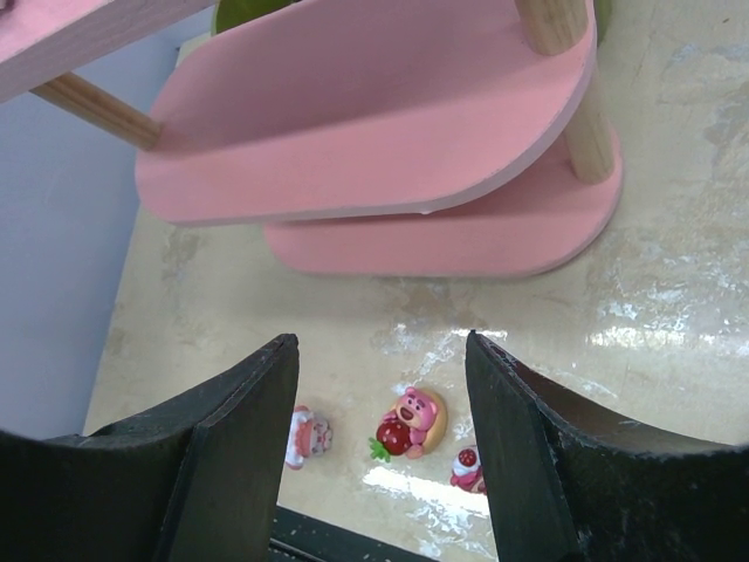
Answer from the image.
How far is the strawberry located at column 393, row 433 from the wooden post located at column 74, row 94? Roughly is fine.
Answer: approx 15 inches
How far is the strawberry located at column 393, row 433 from where the picture was taken? Roughly is fine.
Answer: 15 inches from the camera.
